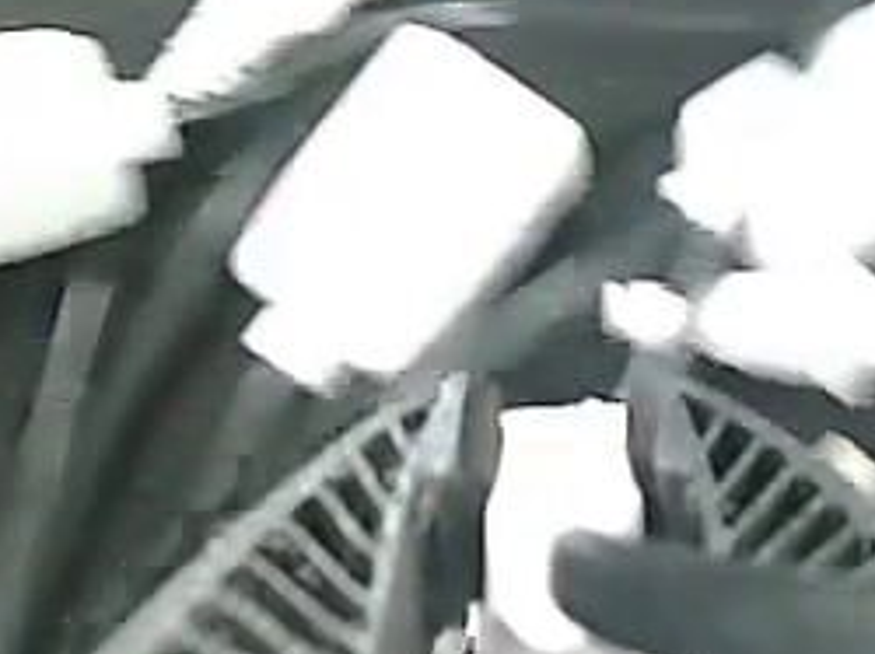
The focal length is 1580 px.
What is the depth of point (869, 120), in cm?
24.6
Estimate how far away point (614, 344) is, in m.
0.249
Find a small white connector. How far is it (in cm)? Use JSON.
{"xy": [442, 169], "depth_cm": 23.7}
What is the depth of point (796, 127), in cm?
24.5
